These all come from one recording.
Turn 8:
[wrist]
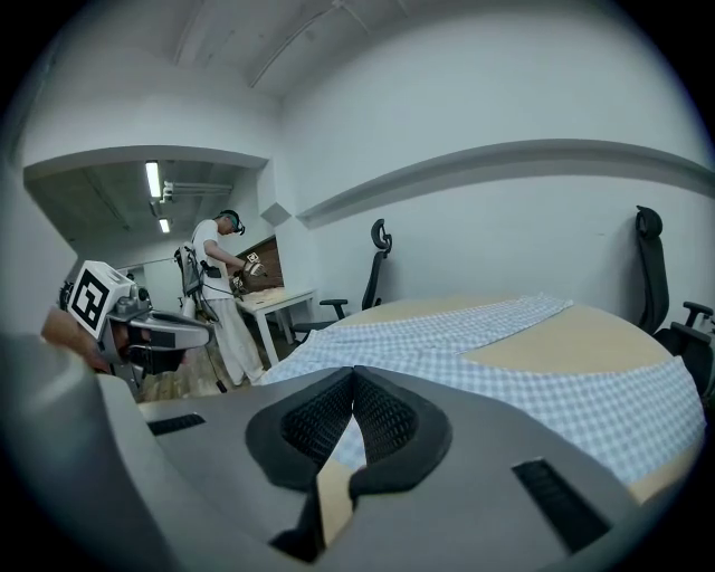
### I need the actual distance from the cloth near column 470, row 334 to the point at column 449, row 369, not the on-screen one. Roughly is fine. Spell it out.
sixteen centimetres

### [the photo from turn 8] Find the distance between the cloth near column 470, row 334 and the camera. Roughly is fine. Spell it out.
thirty-eight centimetres

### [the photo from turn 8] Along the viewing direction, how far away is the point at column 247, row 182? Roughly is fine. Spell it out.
two hundred twenty-eight centimetres

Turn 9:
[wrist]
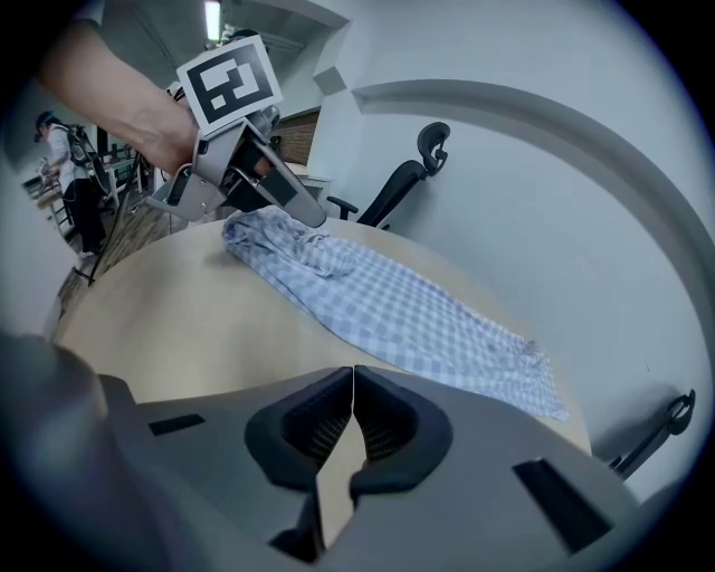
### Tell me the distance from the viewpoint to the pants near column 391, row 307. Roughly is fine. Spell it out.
twenty-four centimetres

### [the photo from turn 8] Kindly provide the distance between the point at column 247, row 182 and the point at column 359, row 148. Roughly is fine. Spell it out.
two hundred thirty centimetres

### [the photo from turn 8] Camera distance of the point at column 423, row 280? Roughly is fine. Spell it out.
one hundred eleven centimetres

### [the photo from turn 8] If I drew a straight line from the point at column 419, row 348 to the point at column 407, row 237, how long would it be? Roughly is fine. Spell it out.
ninety-one centimetres

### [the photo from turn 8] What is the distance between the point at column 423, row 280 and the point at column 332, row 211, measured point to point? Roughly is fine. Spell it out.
ninety-eight centimetres

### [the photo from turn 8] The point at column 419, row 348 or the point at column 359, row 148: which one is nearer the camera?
the point at column 419, row 348

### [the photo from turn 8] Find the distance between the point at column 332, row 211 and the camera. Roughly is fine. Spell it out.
one hundred forty-five centimetres

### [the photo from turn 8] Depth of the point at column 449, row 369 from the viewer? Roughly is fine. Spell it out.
twenty-eight centimetres

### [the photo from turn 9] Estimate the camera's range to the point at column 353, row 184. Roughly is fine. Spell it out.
one hundred twenty centimetres

